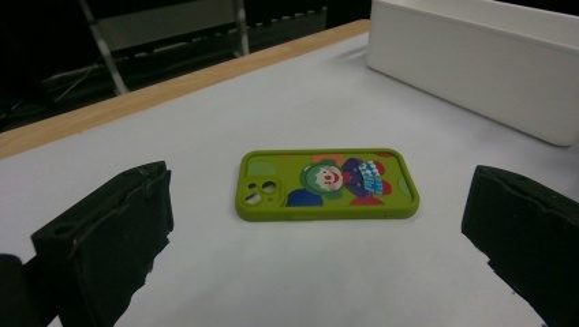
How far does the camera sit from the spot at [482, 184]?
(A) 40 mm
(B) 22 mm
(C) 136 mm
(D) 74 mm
(D)
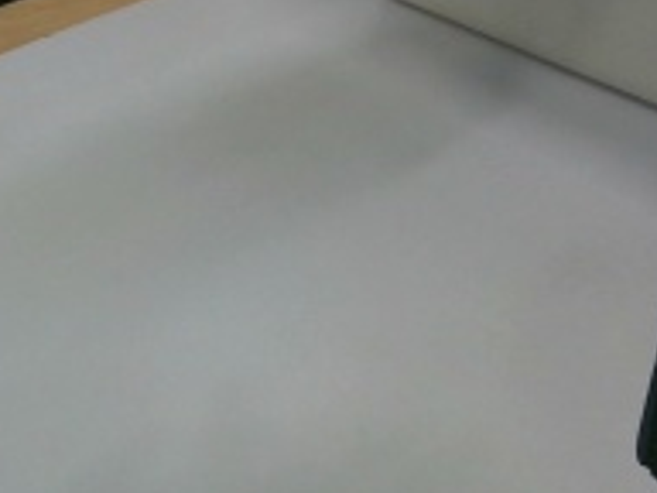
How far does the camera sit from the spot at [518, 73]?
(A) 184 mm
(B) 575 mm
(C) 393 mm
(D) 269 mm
(C)
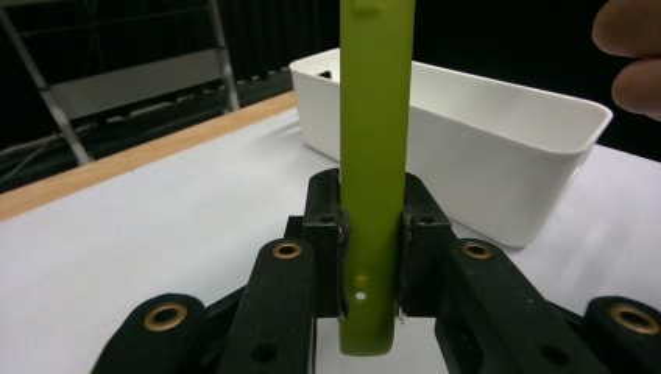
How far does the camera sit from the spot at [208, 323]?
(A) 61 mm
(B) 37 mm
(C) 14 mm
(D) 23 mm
(A)
